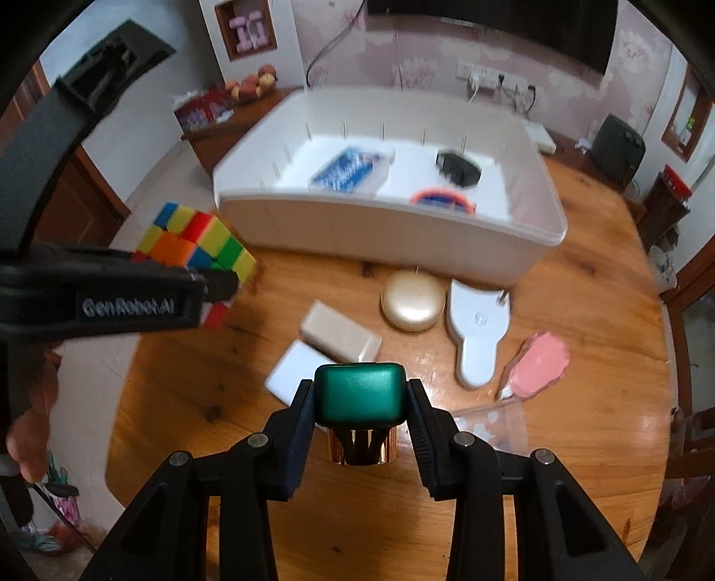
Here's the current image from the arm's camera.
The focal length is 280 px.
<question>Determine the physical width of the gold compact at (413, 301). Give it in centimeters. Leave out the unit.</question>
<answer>5.3</answer>
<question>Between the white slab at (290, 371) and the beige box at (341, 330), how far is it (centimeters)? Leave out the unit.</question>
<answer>4.7</answer>
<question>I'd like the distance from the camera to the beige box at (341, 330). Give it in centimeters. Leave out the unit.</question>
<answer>18.9</answer>
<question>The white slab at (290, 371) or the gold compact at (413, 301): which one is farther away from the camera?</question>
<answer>gold compact</answer>
